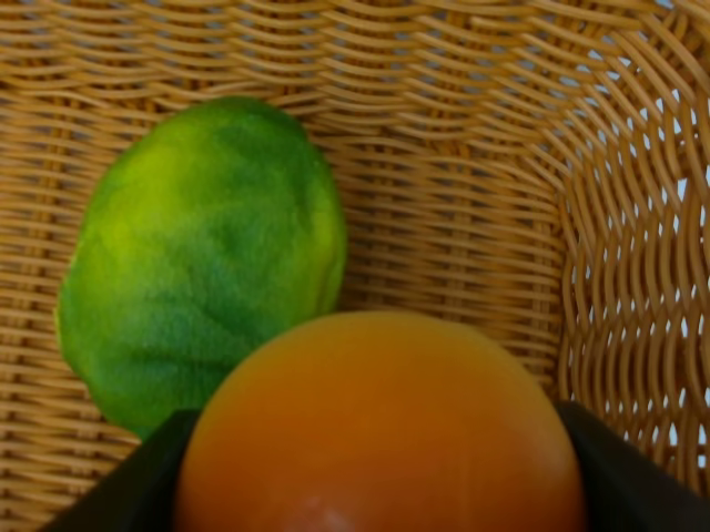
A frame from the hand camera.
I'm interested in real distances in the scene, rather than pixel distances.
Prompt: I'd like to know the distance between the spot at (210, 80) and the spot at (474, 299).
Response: 10.4 cm

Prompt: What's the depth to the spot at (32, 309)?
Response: 19.6 cm

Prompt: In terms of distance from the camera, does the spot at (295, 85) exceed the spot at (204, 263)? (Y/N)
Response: Y

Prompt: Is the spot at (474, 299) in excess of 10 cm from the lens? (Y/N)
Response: Y

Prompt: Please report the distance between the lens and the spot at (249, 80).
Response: 20.0 cm

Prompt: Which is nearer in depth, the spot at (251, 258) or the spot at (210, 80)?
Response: the spot at (251, 258)

